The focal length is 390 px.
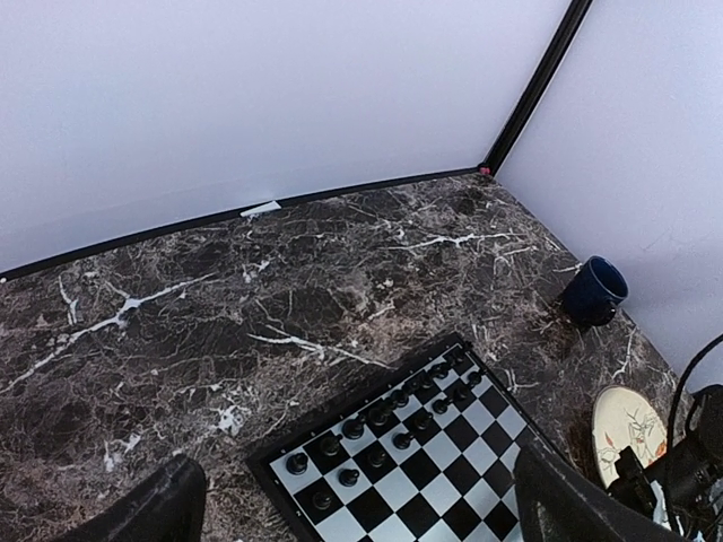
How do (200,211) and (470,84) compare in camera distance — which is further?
(470,84)

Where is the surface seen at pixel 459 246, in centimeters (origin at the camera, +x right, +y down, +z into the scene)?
(16.9, -4.0, 59.3)

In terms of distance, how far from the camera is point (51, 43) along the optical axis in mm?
225

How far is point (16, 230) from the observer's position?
0.319 meters

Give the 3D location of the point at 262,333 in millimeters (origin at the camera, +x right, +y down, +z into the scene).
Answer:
(-92, 64, 392)

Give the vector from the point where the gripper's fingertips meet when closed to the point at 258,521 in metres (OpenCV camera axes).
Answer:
(-0.080, 0.151, 0.176)

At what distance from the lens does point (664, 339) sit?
0.629 m

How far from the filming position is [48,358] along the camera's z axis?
0.292m

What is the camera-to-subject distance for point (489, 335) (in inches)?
19.10

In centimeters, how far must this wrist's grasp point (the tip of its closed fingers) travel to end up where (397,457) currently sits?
26.2

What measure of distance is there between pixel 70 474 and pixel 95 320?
0.160 metres

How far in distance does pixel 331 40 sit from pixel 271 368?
14.93 inches

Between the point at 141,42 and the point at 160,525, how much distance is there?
1.250 ft

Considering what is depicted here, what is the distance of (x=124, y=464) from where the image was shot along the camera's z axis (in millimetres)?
262

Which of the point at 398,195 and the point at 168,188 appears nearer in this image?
the point at 168,188

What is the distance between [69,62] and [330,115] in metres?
0.339

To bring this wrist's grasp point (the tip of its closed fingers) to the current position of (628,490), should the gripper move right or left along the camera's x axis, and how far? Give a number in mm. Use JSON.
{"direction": "right", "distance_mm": 234}

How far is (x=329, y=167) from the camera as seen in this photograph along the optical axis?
22.88 inches

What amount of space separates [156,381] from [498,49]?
72.3 centimetres

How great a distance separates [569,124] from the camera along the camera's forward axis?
70.8cm

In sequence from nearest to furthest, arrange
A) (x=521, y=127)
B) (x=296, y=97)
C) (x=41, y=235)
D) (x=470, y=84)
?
(x=41, y=235), (x=296, y=97), (x=470, y=84), (x=521, y=127)

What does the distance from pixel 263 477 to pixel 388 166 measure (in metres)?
0.538

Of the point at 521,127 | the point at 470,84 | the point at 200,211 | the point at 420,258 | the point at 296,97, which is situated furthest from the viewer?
the point at 521,127

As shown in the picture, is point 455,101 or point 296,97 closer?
point 296,97

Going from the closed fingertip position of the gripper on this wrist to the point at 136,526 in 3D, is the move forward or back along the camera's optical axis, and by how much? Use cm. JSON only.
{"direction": "back", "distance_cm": 3.5}

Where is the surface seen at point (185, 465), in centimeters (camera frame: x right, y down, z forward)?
(-4.2, 4.9, 8.4)

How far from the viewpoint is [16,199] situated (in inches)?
11.74
